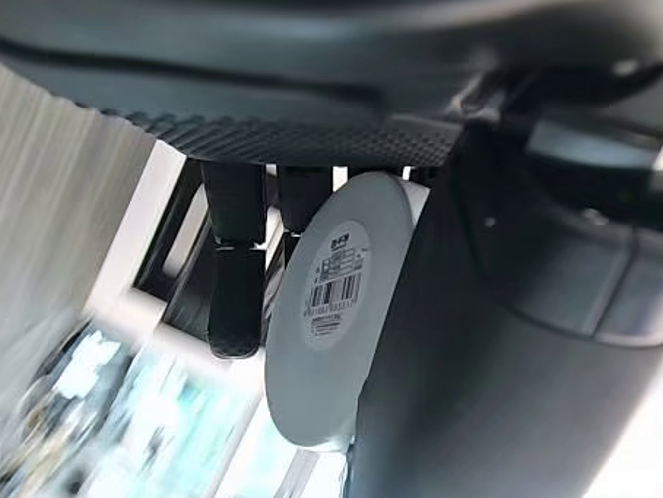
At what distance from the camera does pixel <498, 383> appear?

5.1 cm.

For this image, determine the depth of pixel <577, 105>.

4.7 cm.

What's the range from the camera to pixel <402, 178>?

10.7 cm.

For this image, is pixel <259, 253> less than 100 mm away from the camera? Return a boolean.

False

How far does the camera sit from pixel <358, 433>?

7.1 cm.

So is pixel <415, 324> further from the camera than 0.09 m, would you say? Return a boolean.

False

